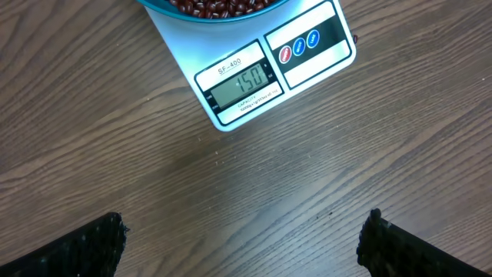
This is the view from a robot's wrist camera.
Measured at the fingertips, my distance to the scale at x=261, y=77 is 16.7 centimetres.
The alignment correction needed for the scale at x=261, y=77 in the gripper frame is 1.4 centimetres right and 2.1 centimetres up.
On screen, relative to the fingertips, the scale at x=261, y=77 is higher.
